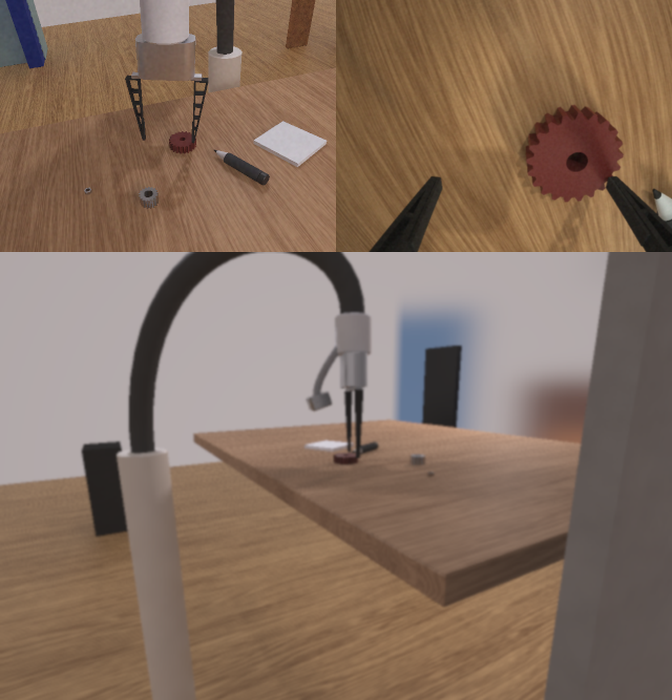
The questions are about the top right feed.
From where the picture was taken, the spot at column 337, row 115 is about 114 millimetres away.
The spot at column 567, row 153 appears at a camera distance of 97 millimetres.
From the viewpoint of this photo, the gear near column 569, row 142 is 95 millimetres away.
